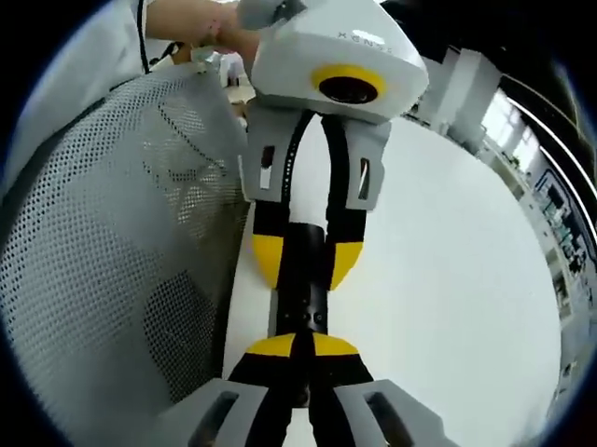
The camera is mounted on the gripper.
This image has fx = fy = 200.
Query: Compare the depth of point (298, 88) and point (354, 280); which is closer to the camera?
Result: Point (298, 88).
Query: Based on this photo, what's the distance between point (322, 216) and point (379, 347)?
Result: 14 cm.
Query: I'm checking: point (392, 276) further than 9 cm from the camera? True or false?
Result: True.
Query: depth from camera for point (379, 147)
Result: 11 cm.
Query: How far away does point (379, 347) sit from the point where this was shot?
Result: 14 cm.
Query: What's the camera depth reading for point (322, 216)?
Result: 21 cm.
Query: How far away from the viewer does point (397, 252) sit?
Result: 20 cm.
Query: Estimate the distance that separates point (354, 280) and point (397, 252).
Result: 7 cm.
